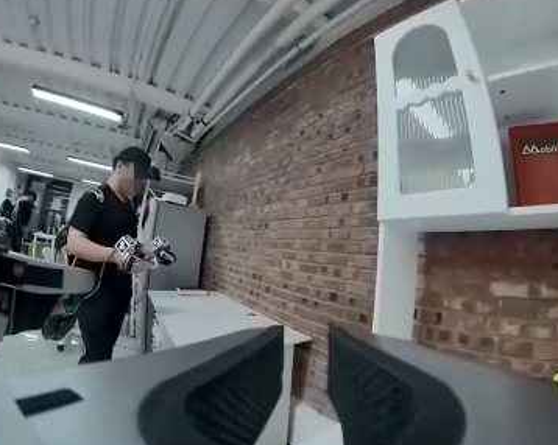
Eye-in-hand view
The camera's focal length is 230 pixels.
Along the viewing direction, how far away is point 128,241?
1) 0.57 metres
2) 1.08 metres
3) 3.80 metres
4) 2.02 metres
2
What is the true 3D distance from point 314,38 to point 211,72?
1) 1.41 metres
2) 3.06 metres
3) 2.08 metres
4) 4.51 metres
1
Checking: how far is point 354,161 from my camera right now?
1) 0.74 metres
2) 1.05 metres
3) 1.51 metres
2
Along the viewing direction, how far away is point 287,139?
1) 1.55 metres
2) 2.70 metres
1
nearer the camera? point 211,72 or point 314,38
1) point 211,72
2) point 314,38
2
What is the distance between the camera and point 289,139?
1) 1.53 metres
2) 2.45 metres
1
